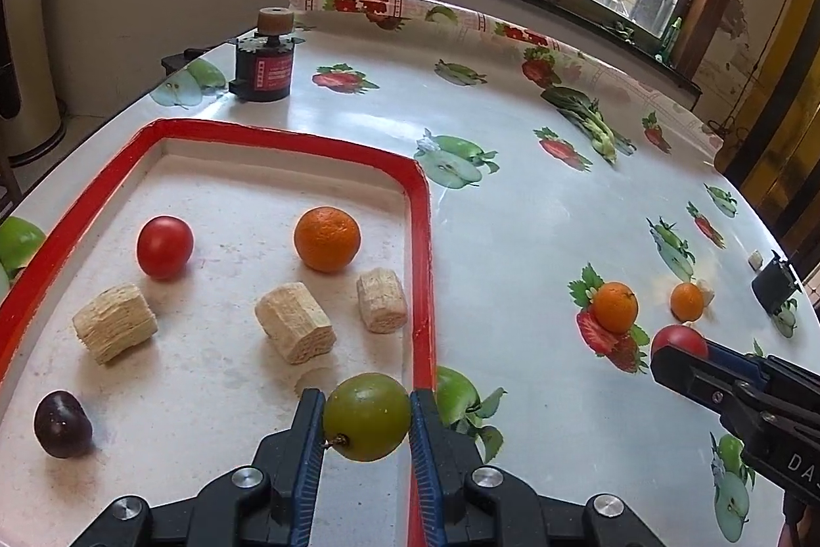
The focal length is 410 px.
Facing the camera, which way do I nudge the small red tomato @ x=164, y=240 so it gets nearer the green fruit @ x=369, y=409, my right or left?
Answer: Left.
From the camera's viewpoint, on which side of the green fruit @ x=369, y=409 is the small red tomato @ x=164, y=240 located: right or left?
Answer: Left.
After a pan to centre the red-rimmed tray @ x=230, y=136 that goes twice as far as needed, on which side of centre does the red-rimmed tray @ x=230, y=136 end up, right or left?
Answer: Right.
